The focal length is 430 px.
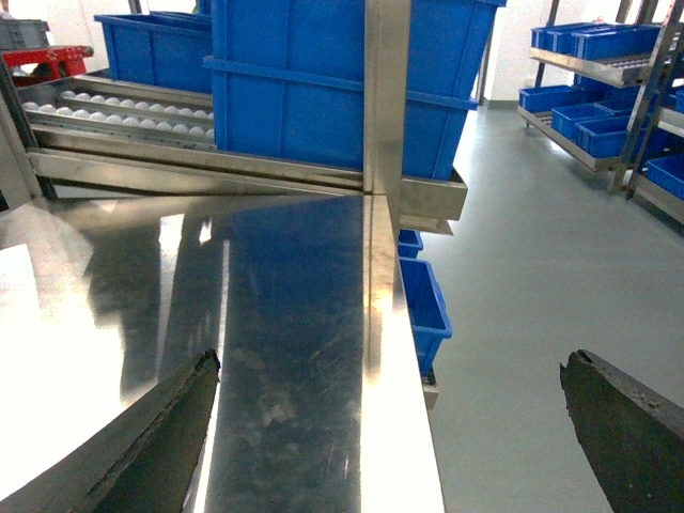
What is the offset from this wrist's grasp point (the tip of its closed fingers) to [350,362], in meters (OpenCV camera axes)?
(-0.008, 0.066, 0.288)

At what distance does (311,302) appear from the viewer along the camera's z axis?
1.544 feet

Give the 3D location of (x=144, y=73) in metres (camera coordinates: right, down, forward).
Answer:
(-0.559, -0.528, 1.163)

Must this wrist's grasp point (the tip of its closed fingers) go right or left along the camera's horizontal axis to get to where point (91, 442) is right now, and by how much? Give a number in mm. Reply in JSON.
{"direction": "left", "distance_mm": 53}

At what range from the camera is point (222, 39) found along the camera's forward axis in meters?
0.71

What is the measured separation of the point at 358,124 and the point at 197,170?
29.9cm

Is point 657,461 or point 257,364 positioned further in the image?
point 257,364

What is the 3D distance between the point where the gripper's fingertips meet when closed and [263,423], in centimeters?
26.1

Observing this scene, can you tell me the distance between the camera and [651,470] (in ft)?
0.24

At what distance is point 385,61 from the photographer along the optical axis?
0.63 meters

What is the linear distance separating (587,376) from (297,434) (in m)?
0.27

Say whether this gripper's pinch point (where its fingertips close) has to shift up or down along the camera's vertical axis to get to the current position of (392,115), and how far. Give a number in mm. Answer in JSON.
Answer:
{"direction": "up", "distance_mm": 257}

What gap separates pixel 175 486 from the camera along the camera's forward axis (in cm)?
8.4

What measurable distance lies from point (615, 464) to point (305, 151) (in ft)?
2.54

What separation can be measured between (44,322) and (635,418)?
51.8 cm

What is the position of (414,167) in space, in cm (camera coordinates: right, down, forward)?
(12.3, -18.5, 80.5)

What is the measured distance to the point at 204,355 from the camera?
4.14 inches

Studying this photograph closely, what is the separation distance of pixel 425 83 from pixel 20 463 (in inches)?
28.41

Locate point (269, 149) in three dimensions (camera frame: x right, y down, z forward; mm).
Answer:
(-149, -220, 805)

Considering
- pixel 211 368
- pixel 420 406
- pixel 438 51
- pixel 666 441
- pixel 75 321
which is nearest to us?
pixel 666 441

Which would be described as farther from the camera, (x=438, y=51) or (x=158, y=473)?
(x=438, y=51)

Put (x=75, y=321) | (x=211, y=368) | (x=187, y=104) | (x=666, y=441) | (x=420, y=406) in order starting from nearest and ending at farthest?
(x=666, y=441)
(x=211, y=368)
(x=420, y=406)
(x=75, y=321)
(x=187, y=104)

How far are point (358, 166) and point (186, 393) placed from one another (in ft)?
2.48

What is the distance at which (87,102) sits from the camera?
102.6cm

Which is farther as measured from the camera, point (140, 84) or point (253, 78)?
point (140, 84)

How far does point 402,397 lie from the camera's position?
1.164 ft

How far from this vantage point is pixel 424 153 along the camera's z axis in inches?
31.08
